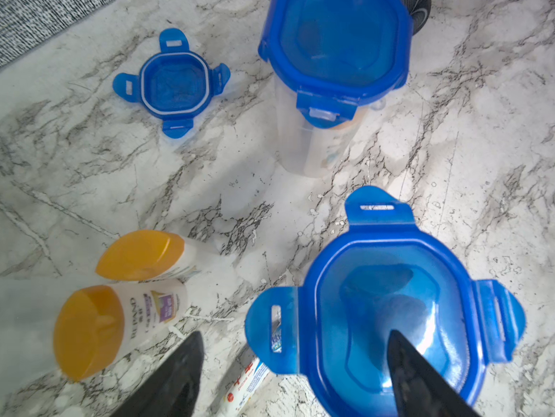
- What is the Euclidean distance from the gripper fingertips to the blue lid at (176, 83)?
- I estimate 281 mm.
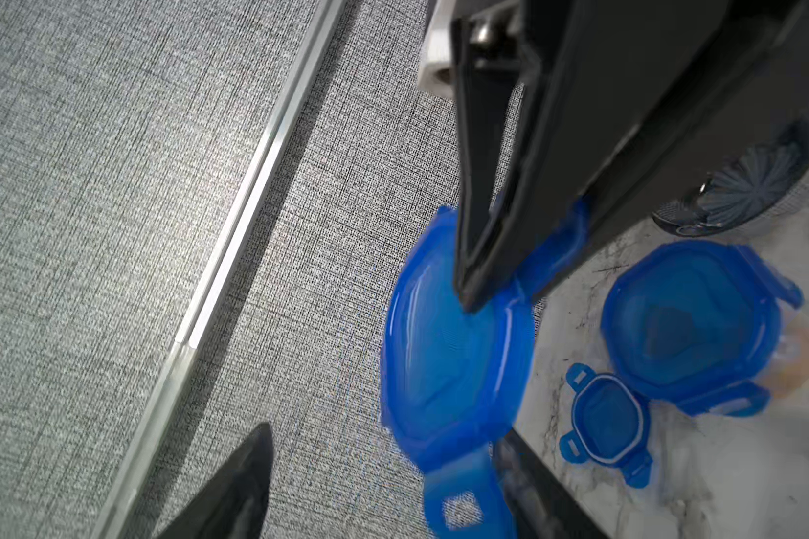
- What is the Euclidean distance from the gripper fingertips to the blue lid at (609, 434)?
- I estimate 350 mm.
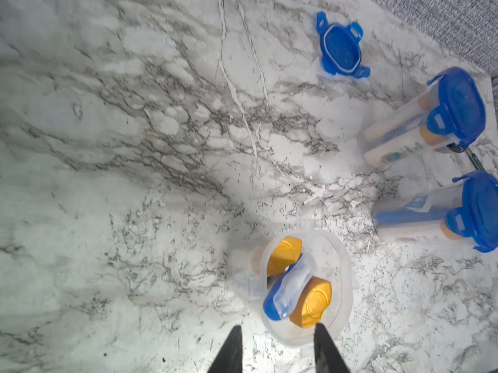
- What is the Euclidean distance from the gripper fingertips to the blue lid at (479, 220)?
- I estimate 280 mm.
